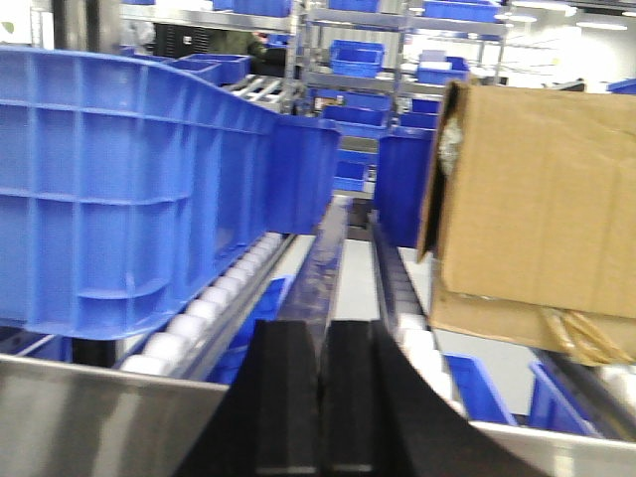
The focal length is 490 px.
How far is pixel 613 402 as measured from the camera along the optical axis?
34.0 centimetres

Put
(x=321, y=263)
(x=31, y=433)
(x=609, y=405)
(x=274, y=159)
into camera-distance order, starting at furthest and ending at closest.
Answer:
(x=274, y=159) → (x=321, y=263) → (x=609, y=405) → (x=31, y=433)

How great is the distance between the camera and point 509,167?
35.4cm

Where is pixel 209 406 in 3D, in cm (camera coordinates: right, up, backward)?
(-4.7, -8.4, -22.2)

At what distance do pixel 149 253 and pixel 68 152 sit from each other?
0.250 ft

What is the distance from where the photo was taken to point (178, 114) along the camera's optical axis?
1.021ft

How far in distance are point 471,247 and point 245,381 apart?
306mm

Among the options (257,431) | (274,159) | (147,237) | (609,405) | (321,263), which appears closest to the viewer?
(257,431)

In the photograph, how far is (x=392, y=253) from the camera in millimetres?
644

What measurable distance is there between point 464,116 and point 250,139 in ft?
0.85

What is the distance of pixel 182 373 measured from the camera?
303mm

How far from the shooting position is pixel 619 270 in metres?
0.35

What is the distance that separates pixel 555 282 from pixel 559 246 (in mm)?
27

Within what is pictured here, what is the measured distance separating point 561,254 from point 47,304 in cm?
34.9

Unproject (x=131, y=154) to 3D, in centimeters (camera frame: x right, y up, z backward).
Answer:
(-10.5, 3.9, -28.1)

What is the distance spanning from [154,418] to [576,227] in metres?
0.31

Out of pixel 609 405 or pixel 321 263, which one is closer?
pixel 609 405

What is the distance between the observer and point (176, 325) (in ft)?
1.12

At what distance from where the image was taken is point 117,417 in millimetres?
224

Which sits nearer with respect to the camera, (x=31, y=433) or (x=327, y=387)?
(x=327, y=387)

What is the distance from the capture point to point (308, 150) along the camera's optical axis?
70.3 cm

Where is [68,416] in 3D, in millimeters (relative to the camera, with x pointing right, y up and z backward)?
(-112, -89, -224)
